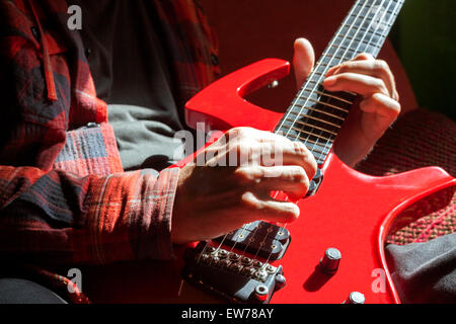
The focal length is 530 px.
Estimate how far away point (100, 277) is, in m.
0.444
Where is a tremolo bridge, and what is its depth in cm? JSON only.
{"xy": [239, 263], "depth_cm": 44.3}
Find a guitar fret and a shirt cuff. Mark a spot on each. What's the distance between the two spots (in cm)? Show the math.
Guitar fret: pixel (319, 110), depth ≈ 56.3 cm
Shirt cuff: pixel (158, 218), depth ≈ 42.5 cm
Offset across the image ≈ 18.4 cm
Depth offset = 56.3 - 42.5 = 13.8 cm
Total distance = √(offset across the image² + depth offset²) = √(18.4² + 13.8²) = 23.0 cm
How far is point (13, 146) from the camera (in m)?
0.492
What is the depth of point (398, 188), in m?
0.519
